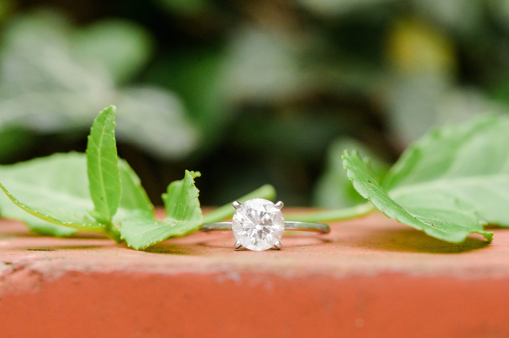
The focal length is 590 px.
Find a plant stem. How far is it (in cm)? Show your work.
Pixel: (331, 214)
Edges: (284, 219), (374, 208)
Size in the image = sqrt((374 - 284)^2 + (219 - 208)^2) = 91 px
True size ≈ 1.5 cm
Depth = focal length * true size / size in the image = 590 * 1.5 / 91 = 9.7 cm
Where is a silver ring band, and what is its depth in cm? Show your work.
Pixel: (286, 226)
Edges: (202, 226), (329, 228)
Size in the image = sqrt((329 - 202)^2 + (228 - 226)^2) = 127 px
True size ≈ 1.9 cm
Depth = focal length * true size / size in the image = 590 * 1.9 / 127 = 8.8 cm
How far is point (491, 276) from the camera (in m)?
0.066
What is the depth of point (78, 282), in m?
0.069
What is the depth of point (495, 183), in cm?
9.2
